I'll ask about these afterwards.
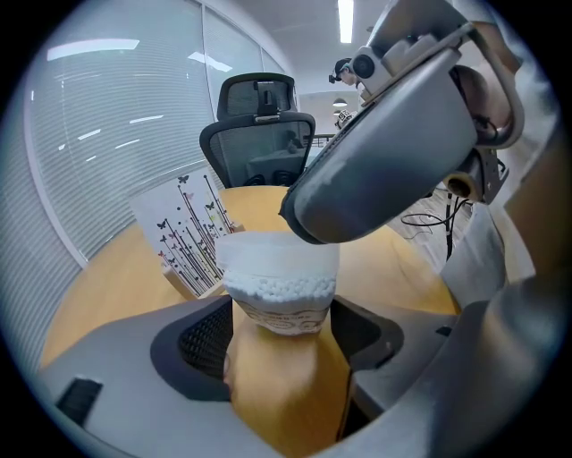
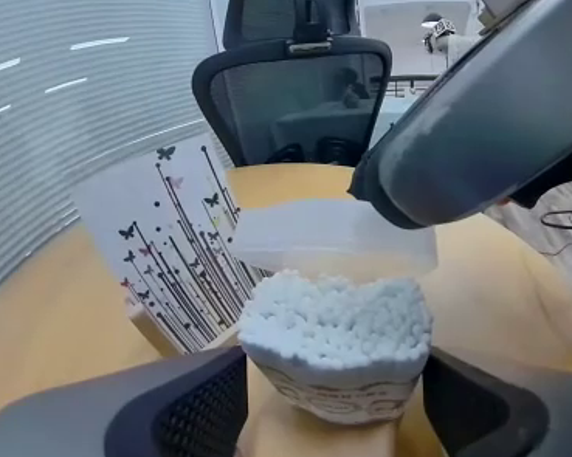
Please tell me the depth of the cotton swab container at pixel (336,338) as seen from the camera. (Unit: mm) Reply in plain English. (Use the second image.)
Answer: Somewhere near 69 millimetres.
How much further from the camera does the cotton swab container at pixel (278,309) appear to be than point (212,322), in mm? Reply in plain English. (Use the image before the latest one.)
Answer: Just about 23 millimetres.
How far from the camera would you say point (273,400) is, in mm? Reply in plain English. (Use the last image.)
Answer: 123 millimetres or so.
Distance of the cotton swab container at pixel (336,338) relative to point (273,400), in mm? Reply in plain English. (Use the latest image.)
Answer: They're about 89 millimetres apart.
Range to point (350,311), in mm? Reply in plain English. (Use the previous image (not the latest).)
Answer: Its depth is about 52 millimetres.
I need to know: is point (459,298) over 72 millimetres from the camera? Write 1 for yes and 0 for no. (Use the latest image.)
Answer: 1
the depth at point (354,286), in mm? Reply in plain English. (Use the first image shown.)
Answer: It's about 135 millimetres away.
